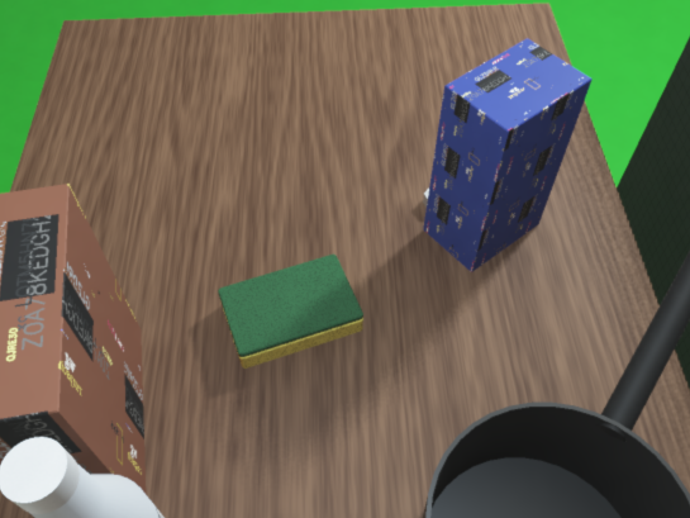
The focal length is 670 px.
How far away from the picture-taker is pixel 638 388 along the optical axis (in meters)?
0.457

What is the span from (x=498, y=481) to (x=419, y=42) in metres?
0.558

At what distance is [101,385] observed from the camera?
0.441 meters

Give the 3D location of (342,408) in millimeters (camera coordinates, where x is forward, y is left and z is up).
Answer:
(555, 2, -126)

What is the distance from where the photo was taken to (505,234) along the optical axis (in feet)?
2.078

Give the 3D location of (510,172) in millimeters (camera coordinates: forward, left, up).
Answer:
(549, -134, 69)

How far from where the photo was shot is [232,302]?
23.15 inches

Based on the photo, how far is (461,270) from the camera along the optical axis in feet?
2.105

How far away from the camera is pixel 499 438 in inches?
19.31

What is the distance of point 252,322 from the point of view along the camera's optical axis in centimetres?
57.5

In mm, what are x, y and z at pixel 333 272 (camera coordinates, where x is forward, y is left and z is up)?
(607, 10, -13)

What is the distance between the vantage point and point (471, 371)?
0.576m

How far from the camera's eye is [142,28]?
875 millimetres
